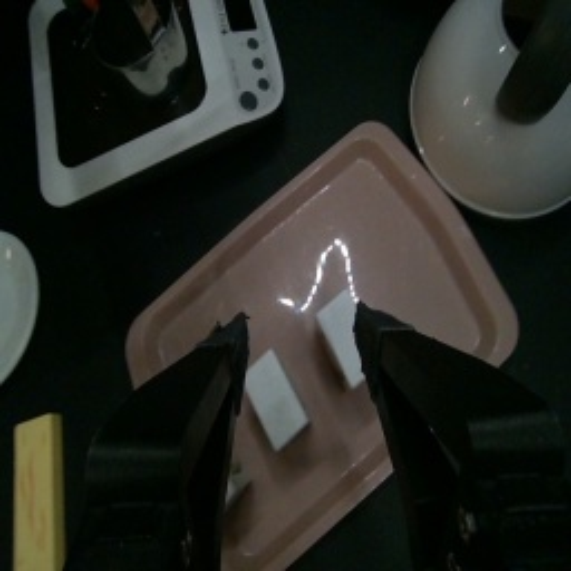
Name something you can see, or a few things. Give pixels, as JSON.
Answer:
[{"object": "white teapot", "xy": [502, 101]}, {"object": "pink tray", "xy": [224, 279]}, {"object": "yellow block", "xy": [32, 480]}, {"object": "white disc", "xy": [5, 291]}, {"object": "white scale", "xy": [219, 81]}]

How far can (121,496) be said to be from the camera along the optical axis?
5.8 cm
